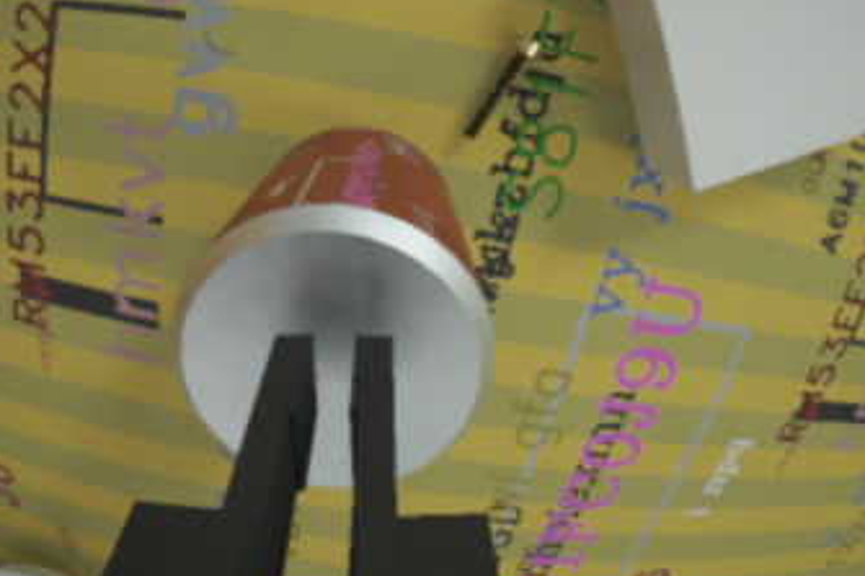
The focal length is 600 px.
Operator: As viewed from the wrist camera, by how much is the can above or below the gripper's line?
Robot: 15 mm up.
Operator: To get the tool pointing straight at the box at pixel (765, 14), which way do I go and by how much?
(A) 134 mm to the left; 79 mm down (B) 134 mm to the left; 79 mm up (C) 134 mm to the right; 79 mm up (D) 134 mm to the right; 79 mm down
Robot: C
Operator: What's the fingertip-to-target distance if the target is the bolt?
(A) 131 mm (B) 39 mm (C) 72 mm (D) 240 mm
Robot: A
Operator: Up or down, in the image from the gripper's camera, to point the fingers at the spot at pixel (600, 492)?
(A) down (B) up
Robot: A
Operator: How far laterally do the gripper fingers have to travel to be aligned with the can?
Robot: 1 mm to the right.
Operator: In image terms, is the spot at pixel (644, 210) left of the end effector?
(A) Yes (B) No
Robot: B
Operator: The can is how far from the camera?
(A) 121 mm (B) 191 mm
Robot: A
